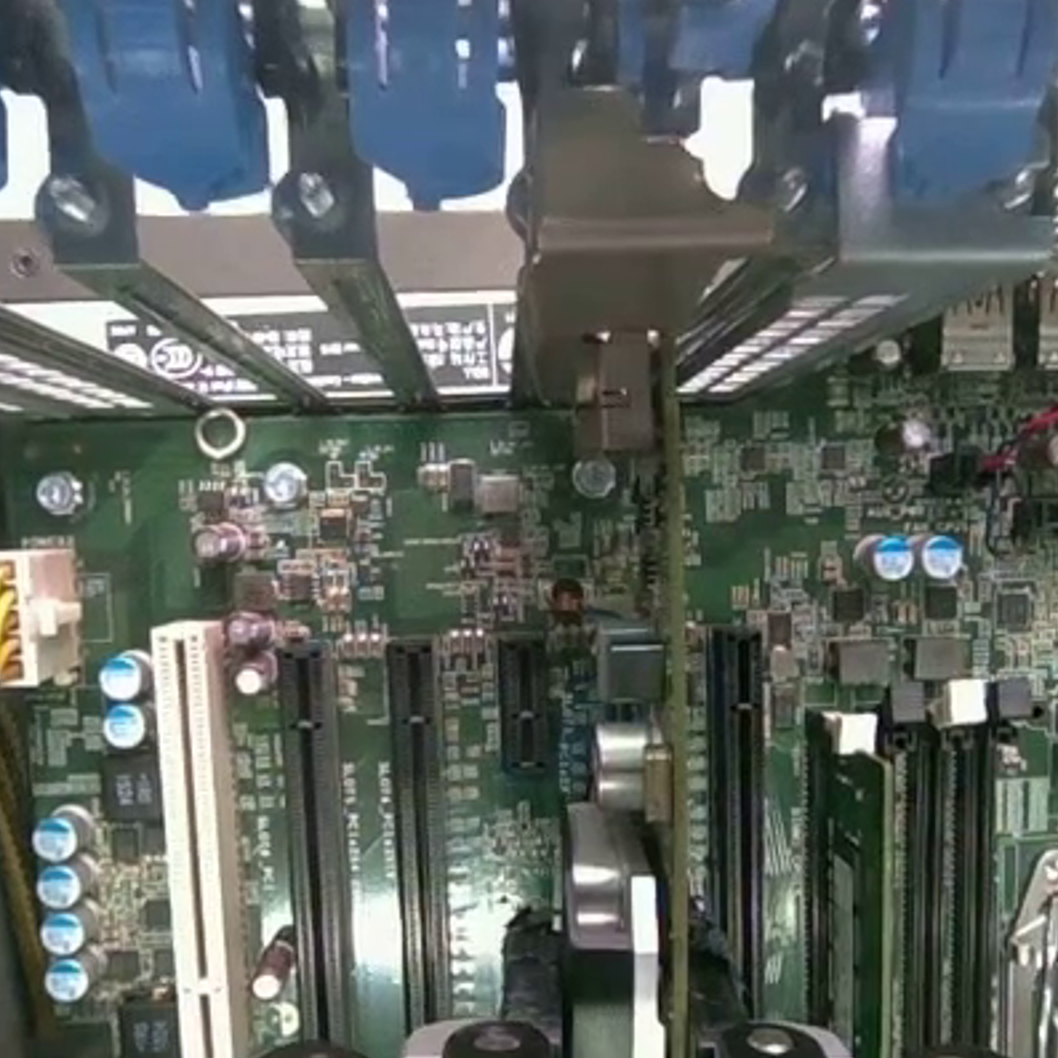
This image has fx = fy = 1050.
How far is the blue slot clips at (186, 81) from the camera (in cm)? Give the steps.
Actual size ≈ 1.2 cm
Endpoints: (88, 107), (250, 65)
Size in the image = √((250 - 88)² + (107 - 65)²) = 167 px
Depth = focal length × actual size / size in the image = 1050 × 1.2 / 167 = 7.5 cm
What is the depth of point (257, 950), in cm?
20.6
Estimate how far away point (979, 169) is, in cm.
8.7
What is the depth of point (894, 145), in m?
0.087
